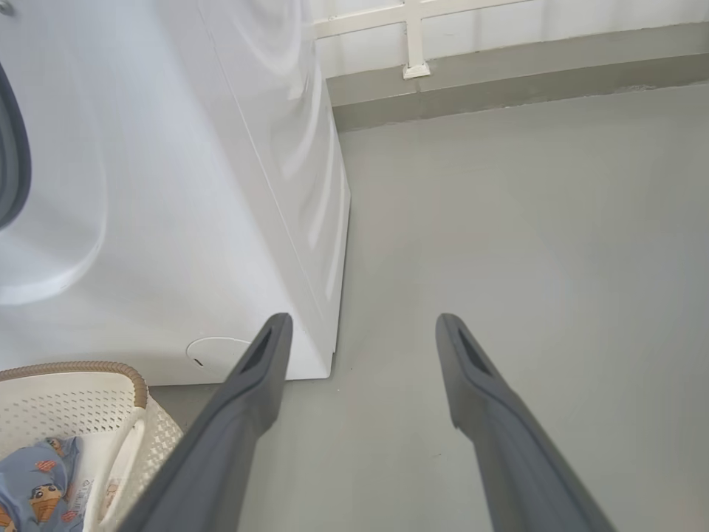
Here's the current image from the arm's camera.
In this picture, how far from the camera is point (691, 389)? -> Approx. 37.3 centimetres.
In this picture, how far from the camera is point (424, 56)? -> Approx. 96.7 centimetres.
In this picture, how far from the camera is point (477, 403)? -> Approx. 7.5 centimetres.
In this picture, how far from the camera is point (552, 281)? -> Approx. 50.4 centimetres.
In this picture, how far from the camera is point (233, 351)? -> Approx. 40.3 centimetres.
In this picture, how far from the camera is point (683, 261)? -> Approx. 48.5 centimetres.
